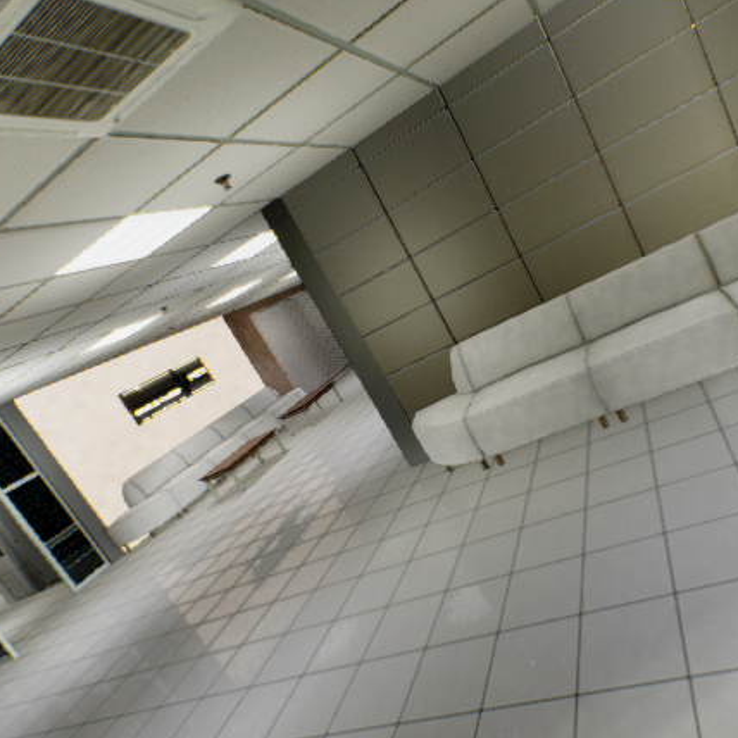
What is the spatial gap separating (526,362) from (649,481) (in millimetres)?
1946

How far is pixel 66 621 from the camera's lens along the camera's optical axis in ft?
27.9

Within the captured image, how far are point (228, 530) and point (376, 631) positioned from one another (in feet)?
16.5

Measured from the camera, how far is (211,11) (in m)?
2.29

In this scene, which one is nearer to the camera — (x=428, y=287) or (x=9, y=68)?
(x=9, y=68)

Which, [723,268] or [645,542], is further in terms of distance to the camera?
[723,268]

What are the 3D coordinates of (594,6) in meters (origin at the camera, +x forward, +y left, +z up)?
(4.32, -1.84, 2.93)

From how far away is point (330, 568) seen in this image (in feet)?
16.8

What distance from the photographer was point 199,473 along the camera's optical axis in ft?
37.9

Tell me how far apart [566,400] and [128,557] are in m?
8.68

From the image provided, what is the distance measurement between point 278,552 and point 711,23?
6.38 m

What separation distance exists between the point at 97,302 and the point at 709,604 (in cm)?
628

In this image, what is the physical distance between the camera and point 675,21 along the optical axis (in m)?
4.13

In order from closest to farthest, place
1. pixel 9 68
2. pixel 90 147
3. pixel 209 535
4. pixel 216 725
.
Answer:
pixel 9 68
pixel 90 147
pixel 216 725
pixel 209 535

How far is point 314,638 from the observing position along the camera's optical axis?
13.5ft

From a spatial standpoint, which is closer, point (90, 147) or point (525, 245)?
point (90, 147)

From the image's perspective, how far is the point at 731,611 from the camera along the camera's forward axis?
7.44ft

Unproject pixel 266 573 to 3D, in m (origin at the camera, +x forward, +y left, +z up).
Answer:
(5.89, 1.02, -2.14)

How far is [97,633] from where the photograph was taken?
23.5 feet

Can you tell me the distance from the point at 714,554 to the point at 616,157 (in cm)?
345

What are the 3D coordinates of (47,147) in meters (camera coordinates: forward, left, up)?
(2.80, 1.46, 1.02)

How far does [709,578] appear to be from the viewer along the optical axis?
2503 millimetres

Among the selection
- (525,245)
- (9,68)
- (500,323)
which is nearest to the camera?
(9,68)
